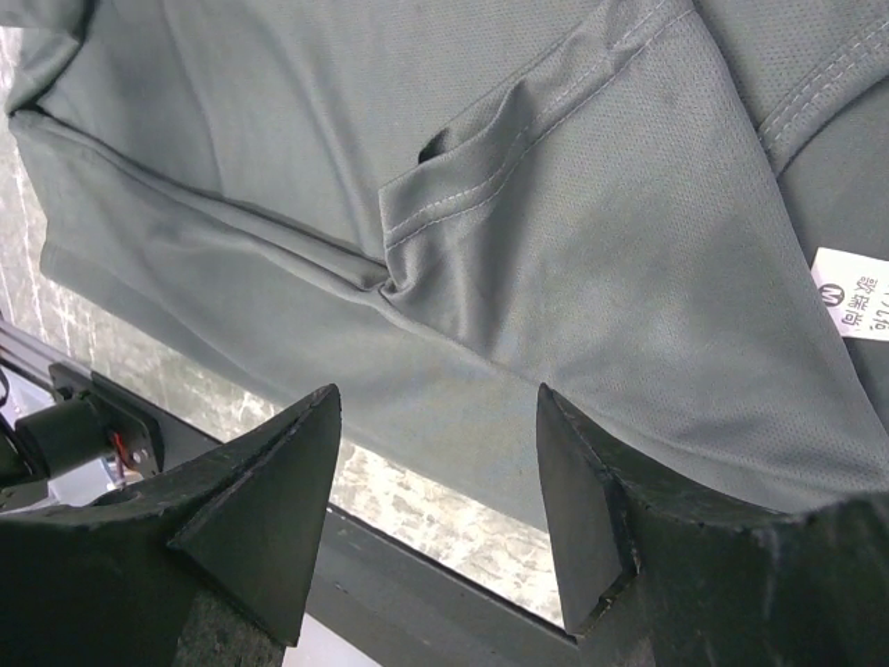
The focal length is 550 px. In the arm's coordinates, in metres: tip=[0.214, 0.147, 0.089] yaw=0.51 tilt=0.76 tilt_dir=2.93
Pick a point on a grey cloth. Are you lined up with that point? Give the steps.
Grey cloth: at (585, 236)
Going straight down, the gripper lands at: (564, 313)
Offset right in the picture ≈ 0.006 m
Offset up in the picture ≈ 0.031 m
Picture right, in the arm's axes = (cos(yaw), sin(yaw)) = (cos(0.51), sin(0.51)) = (0.873, 0.488)
Picture up, in the arm's axes = (-sin(yaw), cos(yaw)) = (-0.488, 0.873)
Move = offset right * picture right + offset up * picture up = 0.006 * (0.873, 0.488) + 0.031 * (-0.488, 0.873) = (-0.010, 0.030) m
Target = tip + move = (0.214, 0.147) + (-0.010, 0.030) = (0.204, 0.177) m
Distance to move = sqrt((-0.010)^2 + 0.030^2) = 0.032 m
Lined up (within 0.02 m)? 0.032 >= 0.02, so no
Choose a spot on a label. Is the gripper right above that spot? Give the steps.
Label: at (850, 281)
Going straight down, the gripper lands at: (564, 313)
Offset right in the picture ≈ 0.085 m
Offset up in the picture ≈ 0.029 m
Picture right, in the arm's axes = (cos(yaw), sin(yaw)) = (cos(0.51), sin(0.51)) = (0.873, 0.488)
Picture up, in the arm's axes = (-sin(yaw), cos(yaw)) = (-0.488, 0.873)
Move = offset right * picture right + offset up * picture up = 0.085 * (0.873, 0.488) + 0.029 * (-0.488, 0.873) = (0.060, 0.067) m
Target = tip + move = (0.214, 0.147) + (0.060, 0.067) = (0.274, 0.214) m
Distance to move = sqrt(0.060^2 + 0.067^2) = 0.090 m
Lined up (within 0.02 m)? 0.090 >= 0.02, so no
